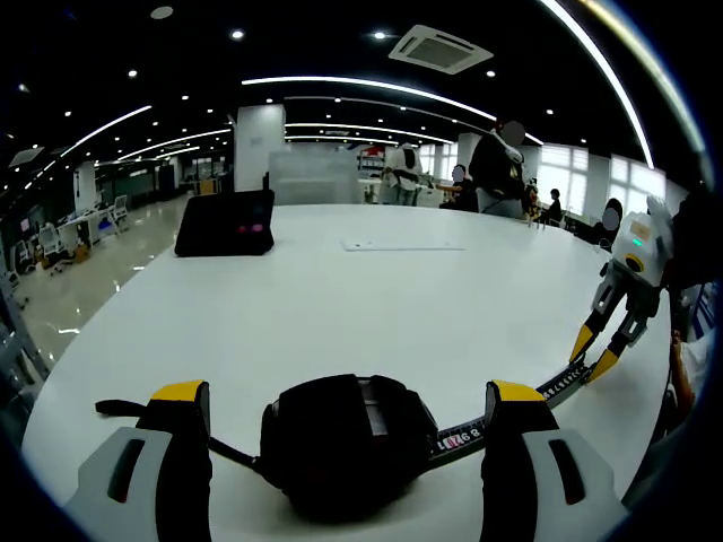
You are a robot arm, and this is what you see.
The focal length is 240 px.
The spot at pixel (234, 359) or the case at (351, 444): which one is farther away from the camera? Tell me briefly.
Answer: The spot at pixel (234, 359) is the more distant one.
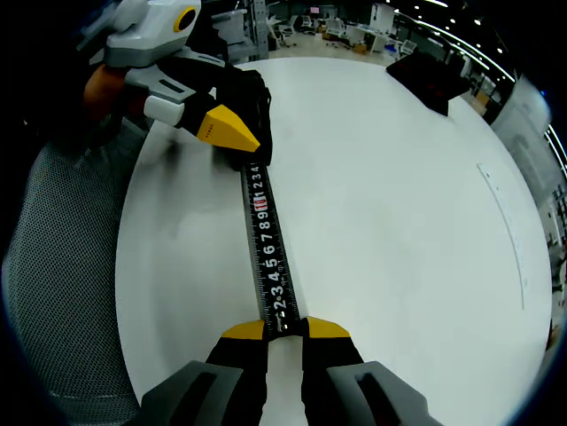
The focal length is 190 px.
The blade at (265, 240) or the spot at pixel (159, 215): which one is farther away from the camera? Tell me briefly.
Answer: The spot at pixel (159, 215) is the more distant one.
